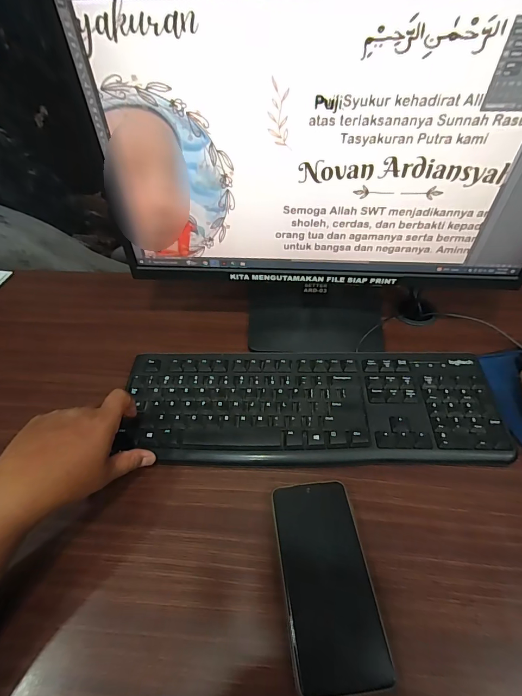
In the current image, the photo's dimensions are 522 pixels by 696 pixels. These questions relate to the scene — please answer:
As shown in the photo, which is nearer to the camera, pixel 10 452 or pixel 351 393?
pixel 10 452

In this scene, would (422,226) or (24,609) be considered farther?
(422,226)

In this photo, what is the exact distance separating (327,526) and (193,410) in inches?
7.61

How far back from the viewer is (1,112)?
489 millimetres

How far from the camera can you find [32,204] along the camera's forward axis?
0.579 metres

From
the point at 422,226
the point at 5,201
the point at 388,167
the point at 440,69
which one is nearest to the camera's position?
the point at 440,69

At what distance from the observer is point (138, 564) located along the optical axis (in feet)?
1.006

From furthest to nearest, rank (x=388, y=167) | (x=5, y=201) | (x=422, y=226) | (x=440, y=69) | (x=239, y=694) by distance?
(x=5, y=201) > (x=422, y=226) > (x=388, y=167) > (x=440, y=69) > (x=239, y=694)

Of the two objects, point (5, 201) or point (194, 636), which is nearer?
point (194, 636)

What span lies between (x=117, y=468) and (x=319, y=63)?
40.4 cm

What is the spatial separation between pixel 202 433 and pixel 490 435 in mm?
312

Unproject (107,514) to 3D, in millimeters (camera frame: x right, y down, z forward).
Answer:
(-158, 174, 341)

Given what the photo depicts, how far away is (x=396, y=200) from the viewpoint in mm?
398

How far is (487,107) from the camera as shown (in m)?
0.338

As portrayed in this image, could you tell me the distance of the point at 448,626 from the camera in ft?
0.893

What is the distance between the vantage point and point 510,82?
326 mm

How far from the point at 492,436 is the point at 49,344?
601 millimetres

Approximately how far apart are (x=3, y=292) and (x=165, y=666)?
1.994 ft

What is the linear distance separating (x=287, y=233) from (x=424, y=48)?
0.618ft

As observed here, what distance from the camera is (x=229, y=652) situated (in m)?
0.262

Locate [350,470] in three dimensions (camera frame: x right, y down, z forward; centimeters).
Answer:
(9.5, 13.4, 36.3)

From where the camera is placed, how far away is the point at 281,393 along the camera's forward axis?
0.417 m

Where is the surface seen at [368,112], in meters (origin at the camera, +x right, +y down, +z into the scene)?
(0.097, -0.211, 0.347)
